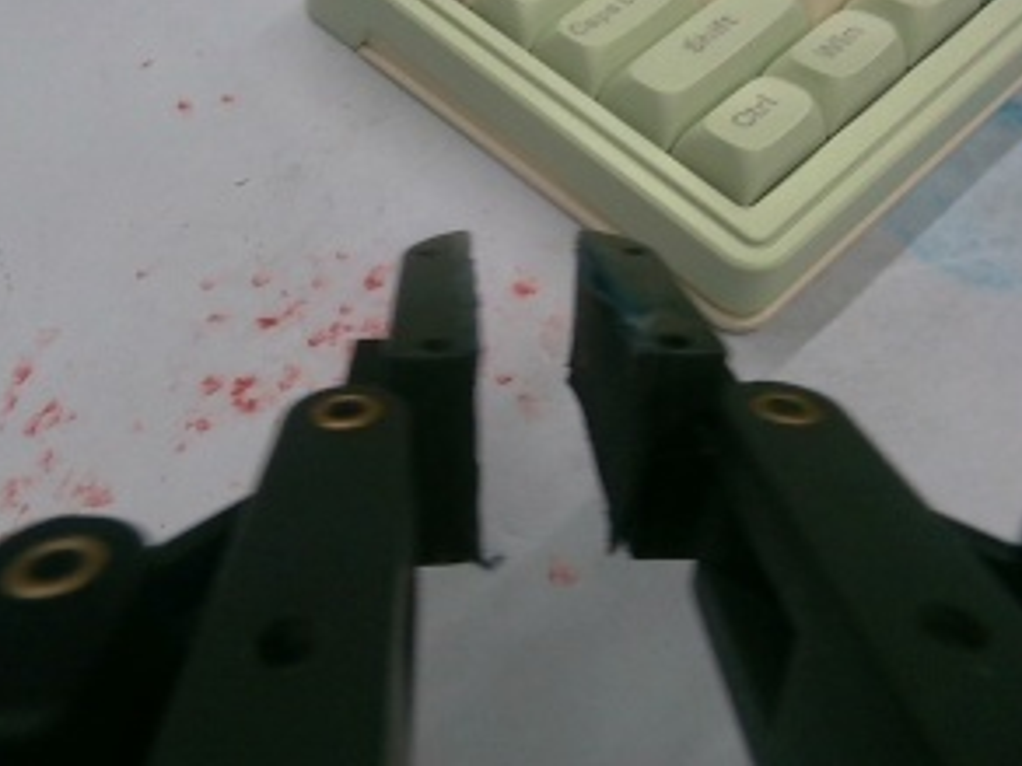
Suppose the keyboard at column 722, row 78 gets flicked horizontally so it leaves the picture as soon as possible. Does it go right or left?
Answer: Right.
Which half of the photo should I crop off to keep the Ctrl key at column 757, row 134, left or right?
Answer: Left.
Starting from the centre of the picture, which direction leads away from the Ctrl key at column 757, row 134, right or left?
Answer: Left.
